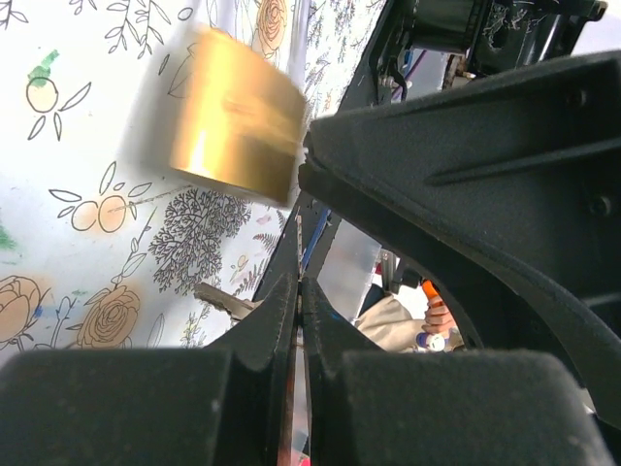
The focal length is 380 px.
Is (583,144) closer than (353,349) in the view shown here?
No

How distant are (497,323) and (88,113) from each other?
0.175m

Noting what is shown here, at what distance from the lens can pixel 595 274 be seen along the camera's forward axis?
4.05 inches

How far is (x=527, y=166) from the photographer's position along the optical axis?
0.327 feet

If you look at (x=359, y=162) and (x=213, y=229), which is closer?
(x=359, y=162)

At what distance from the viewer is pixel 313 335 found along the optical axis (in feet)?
0.284

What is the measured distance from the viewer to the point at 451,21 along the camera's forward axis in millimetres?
347

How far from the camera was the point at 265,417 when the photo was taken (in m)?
0.054

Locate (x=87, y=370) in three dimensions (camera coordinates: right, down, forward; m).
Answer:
(-0.019, 0.012, 0.033)

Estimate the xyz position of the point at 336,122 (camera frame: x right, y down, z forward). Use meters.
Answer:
(0.009, -0.031, 0.105)

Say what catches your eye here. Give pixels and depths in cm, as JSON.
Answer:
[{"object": "padlock", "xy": [239, 121], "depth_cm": 12.3}]

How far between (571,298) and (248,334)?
8.0cm

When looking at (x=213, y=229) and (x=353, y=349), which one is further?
(x=213, y=229)

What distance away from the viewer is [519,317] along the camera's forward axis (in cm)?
15.9

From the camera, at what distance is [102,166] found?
11.6cm

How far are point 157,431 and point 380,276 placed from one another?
1023mm

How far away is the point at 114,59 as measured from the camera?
10.8 cm

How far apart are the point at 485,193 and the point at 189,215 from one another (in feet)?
0.377
